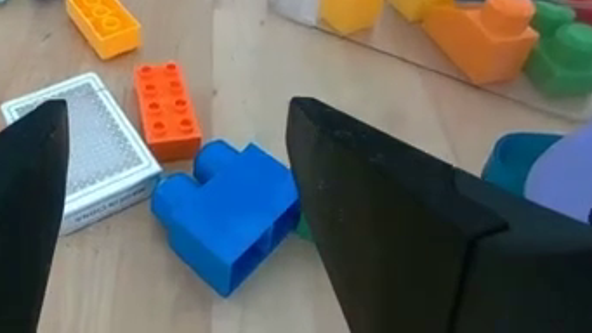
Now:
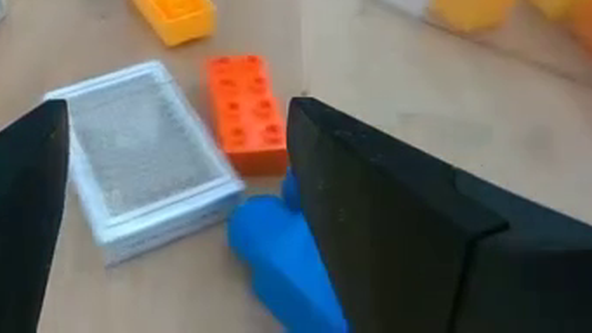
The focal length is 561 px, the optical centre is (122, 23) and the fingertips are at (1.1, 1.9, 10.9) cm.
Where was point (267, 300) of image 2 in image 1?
[182, 255]
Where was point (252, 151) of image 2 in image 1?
[169, 141]
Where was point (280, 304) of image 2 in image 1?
[190, 255]
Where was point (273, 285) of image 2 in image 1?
[184, 240]
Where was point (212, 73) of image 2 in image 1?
[138, 80]
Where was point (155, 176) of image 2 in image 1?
[93, 164]
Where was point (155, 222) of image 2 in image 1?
[94, 200]
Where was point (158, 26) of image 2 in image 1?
[94, 43]
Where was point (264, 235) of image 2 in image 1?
[178, 204]
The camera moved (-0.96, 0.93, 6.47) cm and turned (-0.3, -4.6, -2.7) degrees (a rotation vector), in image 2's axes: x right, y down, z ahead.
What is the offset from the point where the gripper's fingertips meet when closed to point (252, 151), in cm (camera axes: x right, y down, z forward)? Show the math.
In image 1: (169, 141)
Lens distortion: small
Without the rotation = (169, 141) rotated by (0.3, 4.6, 2.7) degrees = (209, 142)
Shift in x = 209 − 252 = -43 px
Pixels from centre = 209 − 122 = 87 px
Depth = (focal length × move right − pixels from centre × move ahead) / shift = (561 × (-0.96) − 87 × 6.47) / (-43) = (-538.56 − 562.89) / (-43) = -1101.45 / (-43) = 25.6 cm
Right of the camera = (x − centre x) × depth / focal length = (252 − 122) × 25.6 / 561 = 5.9 cm
Down from the camera = (y − centre y) × depth / focal length = (151 − 23) × 25.6 / 561 = 5.8 cm
Offset = (right, down, depth) − fingertips = (5.9, 5.8, 25.6) − (1.1, 1.9, 10.9) = (4.8, 3.9, 14.7) cm
Between the fingers? no
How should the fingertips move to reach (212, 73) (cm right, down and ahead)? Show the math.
In image 1: (138, 80)
Lens distortion: small
Without the rotation = (138, 80) rotated by (0.3, 4.6, 2.7) degrees = (181, 79)
Shift in x = 181 − 212 = -31 px
Pixels from centre = 181 − 122 = 59 px
Depth = (focal length × move right − pixels from centre × move ahead) / shift = (561 × (-0.96) − 59 × 6.47) / (-31) = (-538.56 − 381.73) / (-31) = -920.29 / (-31) = 29.7 cm
Right of the camera = (x − centre x) × depth / focal length = (212 − 122) × 29.7 / 561 = 4.8 cm
Down from the camera = (y − centre y) × depth / focal length = (73 − 23) × 29.7 / 561 = 2.6 cm
Offset = (right, down, depth) − fingertips = (4.8, 2.6, 29.7) − (1.1, 1.9, 10.9) = (3.7, 0.7, 18.8) cm
Between the fingers? no
